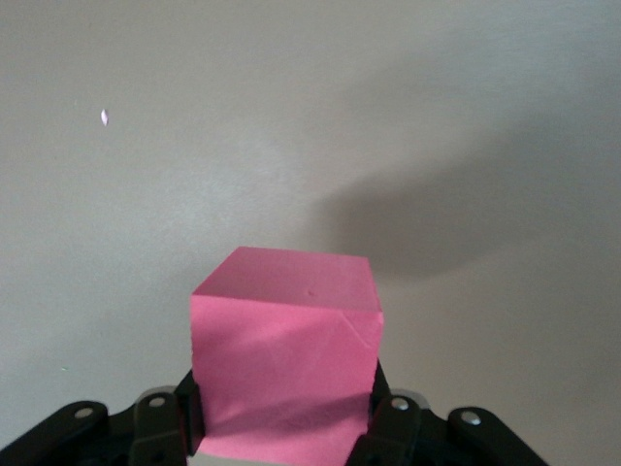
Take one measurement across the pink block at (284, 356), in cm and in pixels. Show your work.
True size ≈ 5.8 cm
Endpoints: (193, 348), (375, 365)
Size in the image = √((375 − 193)² + (365 − 348)²) = 183 px
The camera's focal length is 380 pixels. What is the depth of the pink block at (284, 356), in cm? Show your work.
Distance from the camera = focal length × true size ÷ size in the image = 380 × 5.8 ÷ 183 = 12.0 cm
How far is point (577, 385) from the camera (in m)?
0.278
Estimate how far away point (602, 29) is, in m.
0.223
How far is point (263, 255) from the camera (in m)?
0.165
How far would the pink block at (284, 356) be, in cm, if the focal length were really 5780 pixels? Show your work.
Distance from the camera = focal length × true size ÷ size in the image = 5780 × 5.8 ÷ 183 = 183.2 cm
